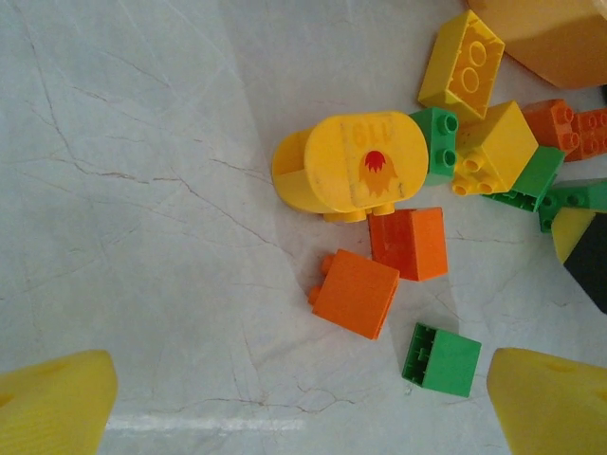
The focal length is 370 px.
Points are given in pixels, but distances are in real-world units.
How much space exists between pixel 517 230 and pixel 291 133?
176mm

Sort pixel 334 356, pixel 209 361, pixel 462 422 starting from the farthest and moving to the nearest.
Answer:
pixel 462 422, pixel 334 356, pixel 209 361

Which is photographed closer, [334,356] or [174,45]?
[174,45]

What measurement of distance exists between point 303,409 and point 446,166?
0.131 m

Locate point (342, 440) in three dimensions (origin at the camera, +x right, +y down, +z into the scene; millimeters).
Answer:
(22, 106, 185)

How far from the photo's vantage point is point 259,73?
0.162 meters

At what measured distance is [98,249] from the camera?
0.440 ft

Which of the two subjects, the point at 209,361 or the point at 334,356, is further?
the point at 334,356

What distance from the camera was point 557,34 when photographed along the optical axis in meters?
0.200

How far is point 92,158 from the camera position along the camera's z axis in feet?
0.436

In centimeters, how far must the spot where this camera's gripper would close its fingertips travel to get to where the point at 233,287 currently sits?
7.2

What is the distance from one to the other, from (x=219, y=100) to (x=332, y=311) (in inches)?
3.96

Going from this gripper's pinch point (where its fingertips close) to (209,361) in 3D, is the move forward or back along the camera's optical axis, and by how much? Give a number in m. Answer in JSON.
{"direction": "forward", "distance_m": 0.061}

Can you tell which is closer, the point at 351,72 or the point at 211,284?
the point at 211,284

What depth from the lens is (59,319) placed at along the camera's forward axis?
129 millimetres

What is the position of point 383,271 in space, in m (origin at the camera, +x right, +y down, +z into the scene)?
(0.037, 0.018, 0.160)

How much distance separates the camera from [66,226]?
5.09 inches

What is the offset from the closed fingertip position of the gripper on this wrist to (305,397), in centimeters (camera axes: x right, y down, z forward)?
(0.3, 4.5, 8.2)

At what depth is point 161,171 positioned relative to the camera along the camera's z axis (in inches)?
5.66

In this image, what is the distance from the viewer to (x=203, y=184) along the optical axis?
0.151m

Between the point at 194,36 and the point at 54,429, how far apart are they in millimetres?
140

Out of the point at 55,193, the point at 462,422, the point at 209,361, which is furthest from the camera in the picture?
the point at 462,422

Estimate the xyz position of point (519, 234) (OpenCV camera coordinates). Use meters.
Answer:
(0.150, 0.004, 0.250)

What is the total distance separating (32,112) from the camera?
124mm

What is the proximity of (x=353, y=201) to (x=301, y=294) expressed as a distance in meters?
0.053

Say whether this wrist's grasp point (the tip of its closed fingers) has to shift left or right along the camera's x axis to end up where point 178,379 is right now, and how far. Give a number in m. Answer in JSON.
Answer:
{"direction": "left", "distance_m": 0.048}

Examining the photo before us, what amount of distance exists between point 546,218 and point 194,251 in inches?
9.22
